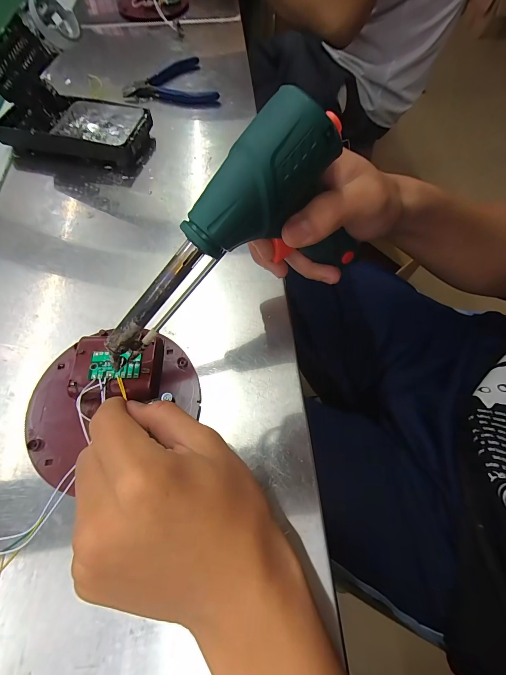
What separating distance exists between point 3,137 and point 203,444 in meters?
0.435

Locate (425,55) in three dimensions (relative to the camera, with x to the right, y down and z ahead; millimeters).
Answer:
(357, -585, 608)

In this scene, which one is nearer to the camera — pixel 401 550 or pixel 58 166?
pixel 401 550

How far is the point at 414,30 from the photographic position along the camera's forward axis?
0.579 m

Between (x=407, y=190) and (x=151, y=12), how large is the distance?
0.649m

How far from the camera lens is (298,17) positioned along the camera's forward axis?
554mm

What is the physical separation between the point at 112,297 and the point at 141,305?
111 millimetres

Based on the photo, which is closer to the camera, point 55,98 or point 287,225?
point 287,225

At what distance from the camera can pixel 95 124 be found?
35.7 centimetres

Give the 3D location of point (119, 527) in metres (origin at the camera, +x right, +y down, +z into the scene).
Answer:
(-0.052, 0.073, 0.113)

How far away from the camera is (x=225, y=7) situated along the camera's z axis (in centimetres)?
62.3

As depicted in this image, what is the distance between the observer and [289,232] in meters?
0.169

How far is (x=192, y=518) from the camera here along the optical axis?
123 millimetres

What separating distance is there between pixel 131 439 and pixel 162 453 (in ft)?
0.052

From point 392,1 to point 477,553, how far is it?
2.803 ft

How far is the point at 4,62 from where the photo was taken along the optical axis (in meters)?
0.293

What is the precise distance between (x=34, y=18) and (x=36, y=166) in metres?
0.144

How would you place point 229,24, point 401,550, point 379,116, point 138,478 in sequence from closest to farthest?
point 138,478
point 401,550
point 229,24
point 379,116

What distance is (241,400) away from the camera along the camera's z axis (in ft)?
1.509

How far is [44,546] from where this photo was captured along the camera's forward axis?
181 mm

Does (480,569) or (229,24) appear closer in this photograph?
(480,569)

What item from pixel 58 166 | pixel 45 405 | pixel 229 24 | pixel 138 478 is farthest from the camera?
pixel 229 24

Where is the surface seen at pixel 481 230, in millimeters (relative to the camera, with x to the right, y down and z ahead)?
(211, -99, 270)
